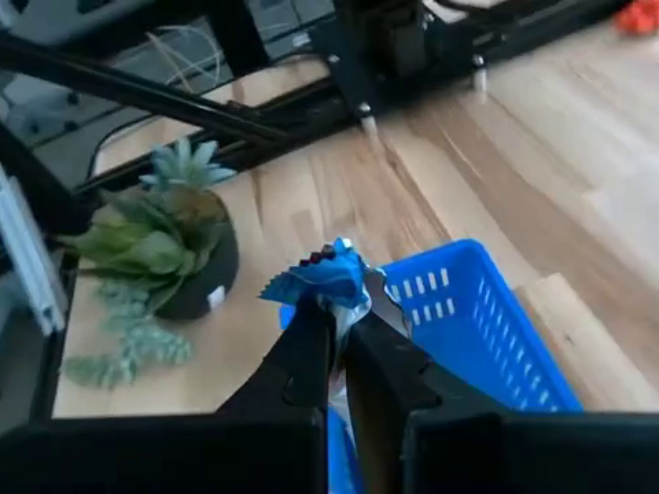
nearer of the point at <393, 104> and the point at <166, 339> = point at <166, 339>
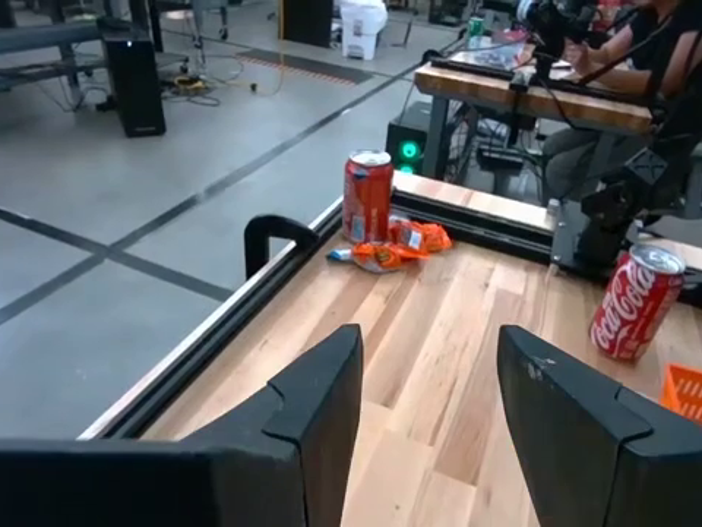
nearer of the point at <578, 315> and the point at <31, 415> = point at <578, 315>
